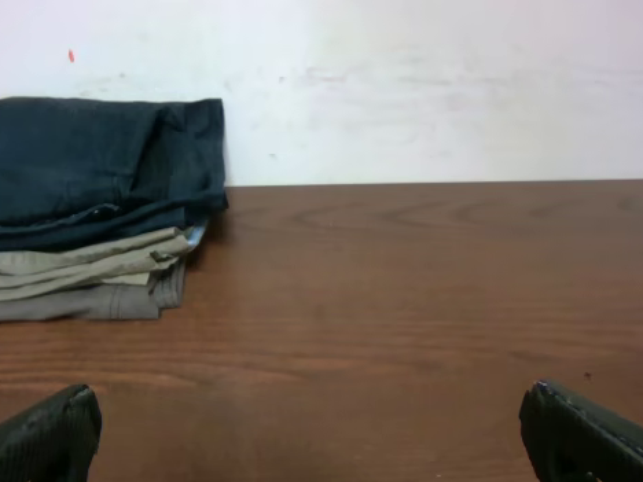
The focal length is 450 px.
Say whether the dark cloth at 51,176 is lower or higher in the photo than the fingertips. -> higher
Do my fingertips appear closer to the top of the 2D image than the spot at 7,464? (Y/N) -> Y
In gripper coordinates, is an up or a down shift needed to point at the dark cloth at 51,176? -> down
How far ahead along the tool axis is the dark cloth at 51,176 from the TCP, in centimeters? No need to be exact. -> 33
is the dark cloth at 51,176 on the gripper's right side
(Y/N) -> N
